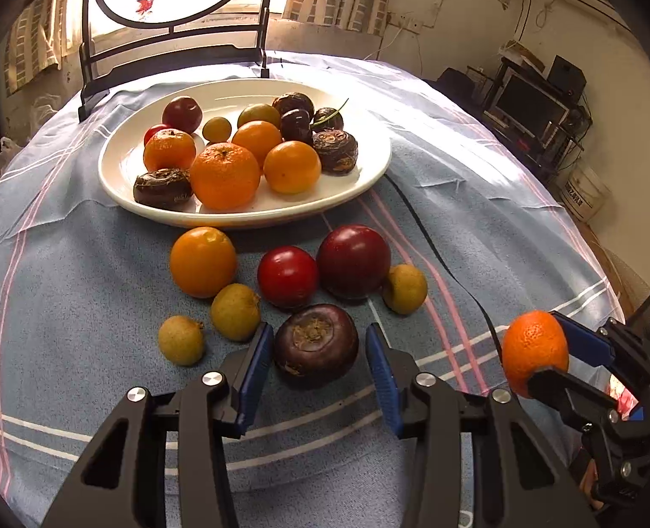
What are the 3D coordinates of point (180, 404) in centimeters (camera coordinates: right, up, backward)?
(-4.3, -4.2, -6.2)

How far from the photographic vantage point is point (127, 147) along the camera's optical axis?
0.168 meters

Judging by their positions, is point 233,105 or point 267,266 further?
point 233,105

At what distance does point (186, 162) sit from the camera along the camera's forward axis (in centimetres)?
16.5

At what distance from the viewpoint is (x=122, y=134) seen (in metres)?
0.166

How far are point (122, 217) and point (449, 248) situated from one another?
9.57 inches

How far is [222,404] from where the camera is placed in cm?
6.8

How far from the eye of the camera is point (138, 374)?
9.7 centimetres

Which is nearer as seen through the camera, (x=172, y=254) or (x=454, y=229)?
(x=172, y=254)

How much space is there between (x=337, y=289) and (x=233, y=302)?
50mm

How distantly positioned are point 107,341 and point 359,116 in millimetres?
285

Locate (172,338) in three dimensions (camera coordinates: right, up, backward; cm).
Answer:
(-6.8, -3.3, -9.9)

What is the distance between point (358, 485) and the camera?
85 mm

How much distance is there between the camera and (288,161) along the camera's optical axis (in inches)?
6.14

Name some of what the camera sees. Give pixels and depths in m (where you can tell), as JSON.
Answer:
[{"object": "dark water chestnut", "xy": [316, 344]}, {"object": "white plate", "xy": [119, 166], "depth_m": 0.150}]

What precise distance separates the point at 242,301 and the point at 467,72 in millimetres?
1715

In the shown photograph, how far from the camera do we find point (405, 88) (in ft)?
1.587

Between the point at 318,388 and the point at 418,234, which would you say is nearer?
the point at 318,388
